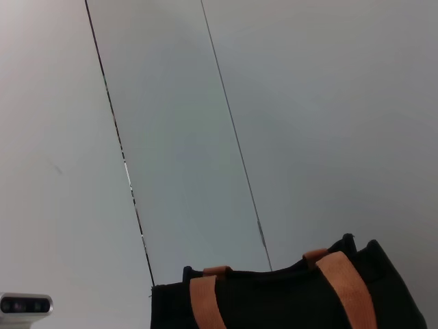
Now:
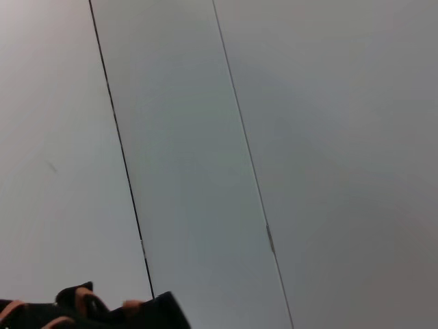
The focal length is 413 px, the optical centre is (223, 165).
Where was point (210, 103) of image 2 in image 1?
[204, 108]
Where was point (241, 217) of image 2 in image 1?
[234, 213]
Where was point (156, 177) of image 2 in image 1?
[154, 176]
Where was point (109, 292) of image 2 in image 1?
[112, 283]
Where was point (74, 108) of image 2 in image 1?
[76, 112]
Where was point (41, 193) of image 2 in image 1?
[47, 193]
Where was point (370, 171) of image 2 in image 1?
[348, 172]
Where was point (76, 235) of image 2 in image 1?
[81, 231]
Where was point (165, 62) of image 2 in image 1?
[162, 68]
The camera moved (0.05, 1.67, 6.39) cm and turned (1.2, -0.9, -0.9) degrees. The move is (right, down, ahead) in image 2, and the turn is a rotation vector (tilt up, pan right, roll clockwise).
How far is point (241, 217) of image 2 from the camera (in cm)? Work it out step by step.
Same point in image 1: (234, 213)
Lens distortion: small
Without the rotation = (234, 213) rotated by (-1.2, 0.9, 0.9) degrees = (240, 222)
Shift in y = 222 − 217 = 5 px, too small to triangulate
Depth ≈ 71.8 cm
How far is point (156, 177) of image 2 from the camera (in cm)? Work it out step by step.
Same point in image 1: (154, 176)
Lens distortion: small
Without the rotation = (154, 176) rotated by (-1.2, 0.9, 0.9) degrees = (160, 184)
Shift in y = 184 − 177 = 7 px, too small to triangulate
Depth ≈ 89.3 cm
